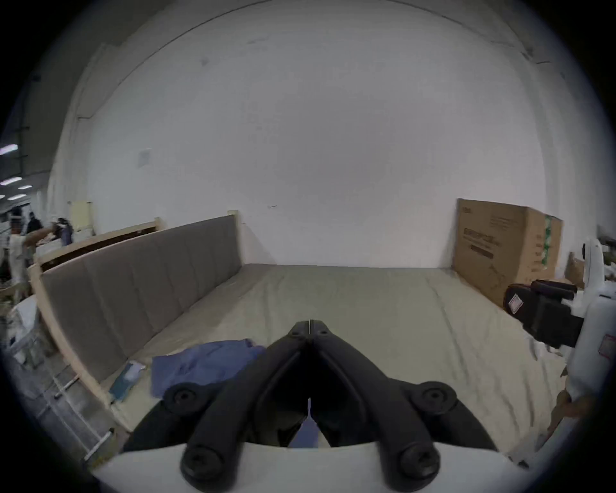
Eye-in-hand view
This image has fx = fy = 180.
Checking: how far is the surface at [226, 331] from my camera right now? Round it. Approximately 55 cm.
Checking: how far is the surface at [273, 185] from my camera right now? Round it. Approximately 110 cm.
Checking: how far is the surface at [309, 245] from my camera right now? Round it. Approximately 117 cm.
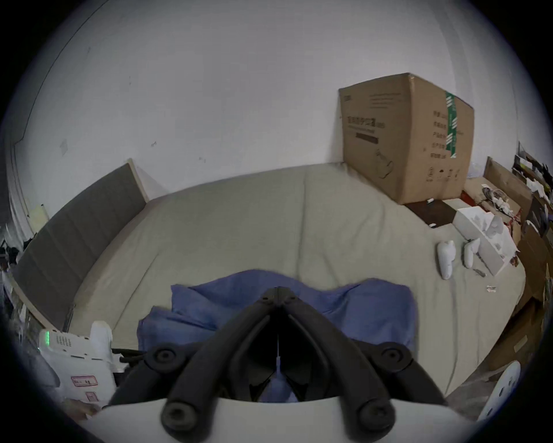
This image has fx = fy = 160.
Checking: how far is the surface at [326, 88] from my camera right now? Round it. Approximately 74 cm.
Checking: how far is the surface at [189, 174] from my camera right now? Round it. Approximately 99 cm.
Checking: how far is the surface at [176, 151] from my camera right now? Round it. Approximately 89 cm.
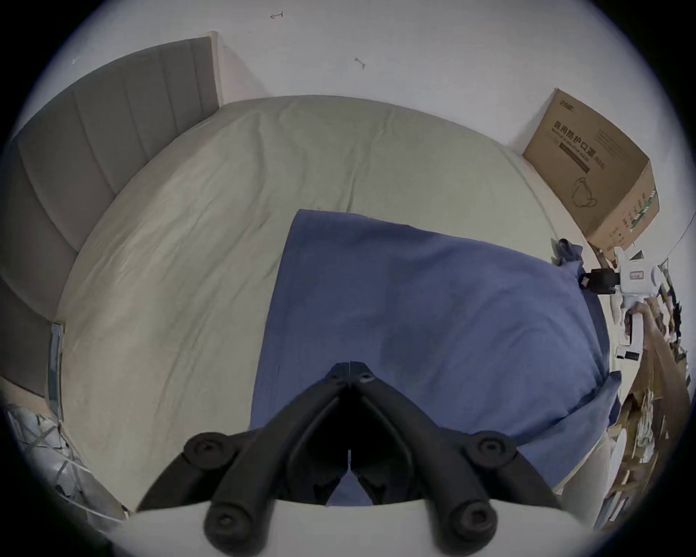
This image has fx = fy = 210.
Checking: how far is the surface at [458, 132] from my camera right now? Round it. Approximately 55 cm.
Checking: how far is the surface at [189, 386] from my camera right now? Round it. Approximately 12 cm.
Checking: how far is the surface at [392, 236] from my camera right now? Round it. Approximately 22 cm.
